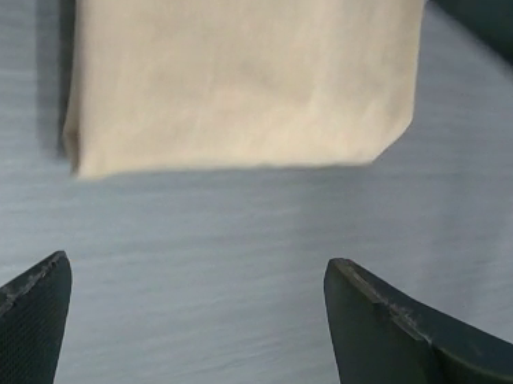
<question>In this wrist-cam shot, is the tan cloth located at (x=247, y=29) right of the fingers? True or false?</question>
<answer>True</answer>
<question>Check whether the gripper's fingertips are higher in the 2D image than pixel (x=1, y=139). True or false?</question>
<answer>False</answer>
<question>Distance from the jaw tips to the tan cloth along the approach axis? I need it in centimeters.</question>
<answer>16.1 centimetres</answer>
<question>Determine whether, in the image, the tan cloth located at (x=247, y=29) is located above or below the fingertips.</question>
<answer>Above</answer>
